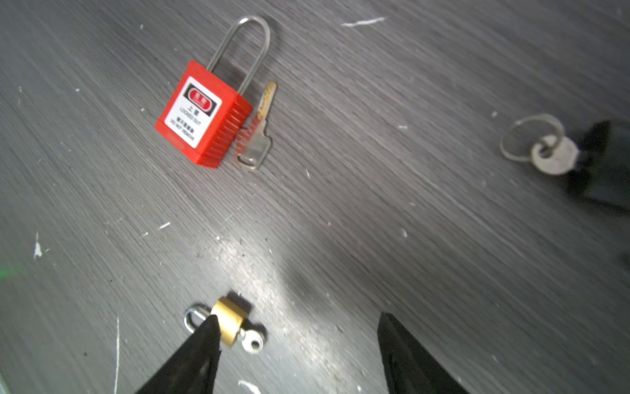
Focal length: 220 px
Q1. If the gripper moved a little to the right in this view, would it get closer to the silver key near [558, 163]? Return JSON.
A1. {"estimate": "yes"}

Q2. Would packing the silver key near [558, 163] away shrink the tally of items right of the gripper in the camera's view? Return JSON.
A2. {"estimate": "yes"}

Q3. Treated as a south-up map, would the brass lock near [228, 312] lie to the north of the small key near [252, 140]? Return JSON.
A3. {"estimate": "yes"}

